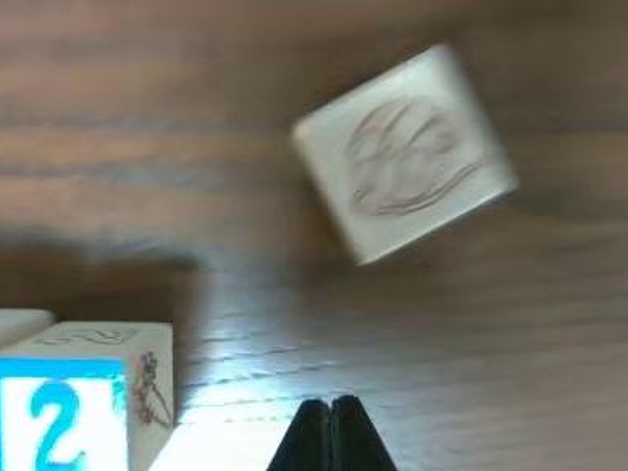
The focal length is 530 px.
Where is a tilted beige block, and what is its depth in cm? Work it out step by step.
Pixel: (404, 150)
Endpoints: (365, 83), (440, 226)
Apparent span = √((440 − 365)² + (226 − 83)²) = 161 px
Real span ≈ 3.0 cm
Distance = focal length × real span ÷ apparent span = 530 × 3.0 ÷ 161 = 9.9 cm
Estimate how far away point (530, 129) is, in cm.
12.4
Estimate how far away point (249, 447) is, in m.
0.133
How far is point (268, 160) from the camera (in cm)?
12.7
